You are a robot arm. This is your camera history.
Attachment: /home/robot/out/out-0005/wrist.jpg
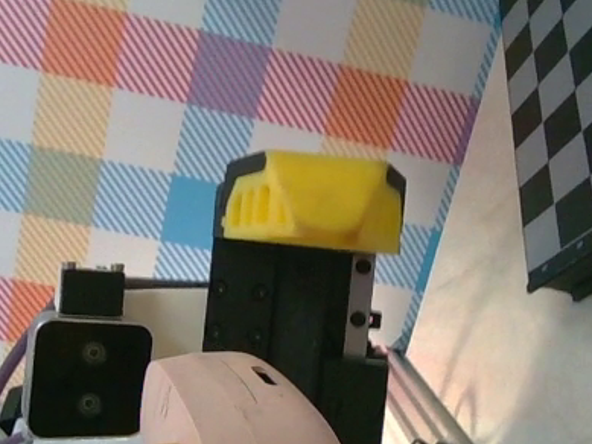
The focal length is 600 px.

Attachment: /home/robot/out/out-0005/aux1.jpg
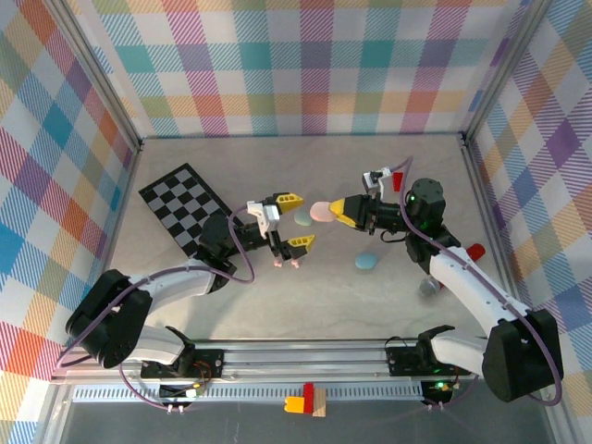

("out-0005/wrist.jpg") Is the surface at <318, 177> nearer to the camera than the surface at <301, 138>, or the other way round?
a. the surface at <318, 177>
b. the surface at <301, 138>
a
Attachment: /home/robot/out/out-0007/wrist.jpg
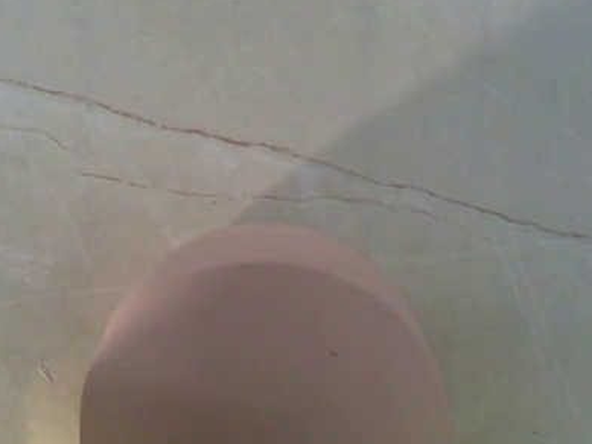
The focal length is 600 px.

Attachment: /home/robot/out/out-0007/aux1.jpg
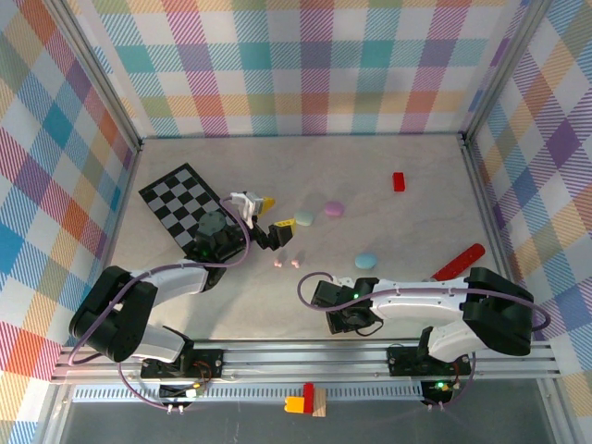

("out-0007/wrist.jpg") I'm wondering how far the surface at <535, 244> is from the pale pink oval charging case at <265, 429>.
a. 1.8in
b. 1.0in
a
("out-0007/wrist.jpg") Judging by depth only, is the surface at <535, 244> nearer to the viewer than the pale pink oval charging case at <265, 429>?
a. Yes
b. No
b
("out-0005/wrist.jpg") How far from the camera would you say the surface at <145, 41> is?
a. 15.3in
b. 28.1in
b
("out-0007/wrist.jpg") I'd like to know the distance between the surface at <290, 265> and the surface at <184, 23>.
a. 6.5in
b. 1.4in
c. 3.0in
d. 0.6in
b
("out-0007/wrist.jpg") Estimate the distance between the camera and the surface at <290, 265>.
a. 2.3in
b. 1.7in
a
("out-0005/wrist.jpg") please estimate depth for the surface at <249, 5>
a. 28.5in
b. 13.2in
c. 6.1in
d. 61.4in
a
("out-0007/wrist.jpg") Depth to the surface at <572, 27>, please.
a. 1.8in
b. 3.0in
b
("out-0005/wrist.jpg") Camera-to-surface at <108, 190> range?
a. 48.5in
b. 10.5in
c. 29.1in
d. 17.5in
c
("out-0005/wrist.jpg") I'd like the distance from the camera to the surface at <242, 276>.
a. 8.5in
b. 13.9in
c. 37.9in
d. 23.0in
a
